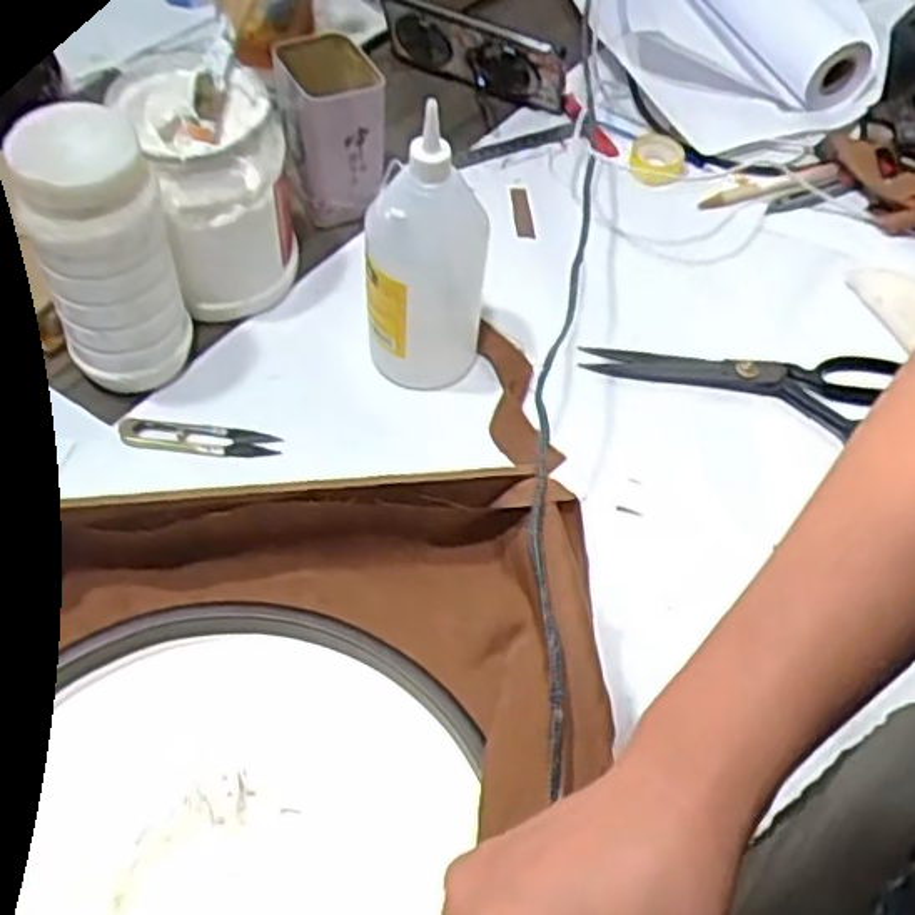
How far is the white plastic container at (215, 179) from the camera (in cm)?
71.2
